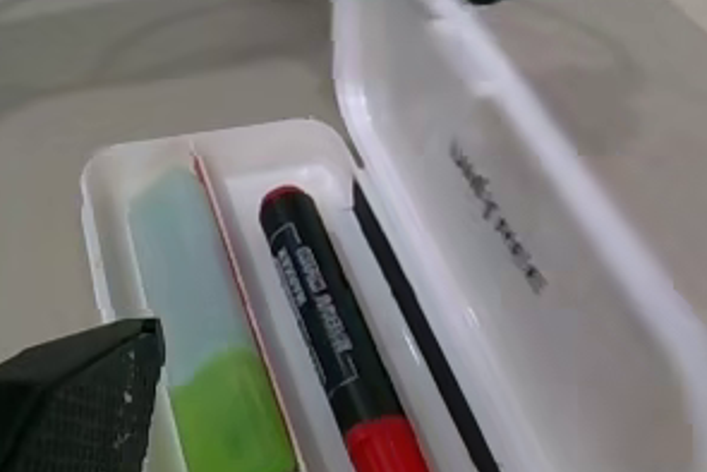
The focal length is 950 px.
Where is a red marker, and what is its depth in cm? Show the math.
Location: (372, 425)
Endpoints: (324, 382), (380, 359)
Apparent span = √((380 − 324)² + (382 − 359)²) = 61 px
Real span ≈ 1.6 cm
Distance from the camera = focal length × real span ÷ apparent span = 950 × 1.6 ÷ 61 = 24.9 cm
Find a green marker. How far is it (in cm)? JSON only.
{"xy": [236, 439], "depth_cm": 22.9}
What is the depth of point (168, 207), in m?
0.297
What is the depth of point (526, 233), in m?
0.234
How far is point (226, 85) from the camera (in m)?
0.364
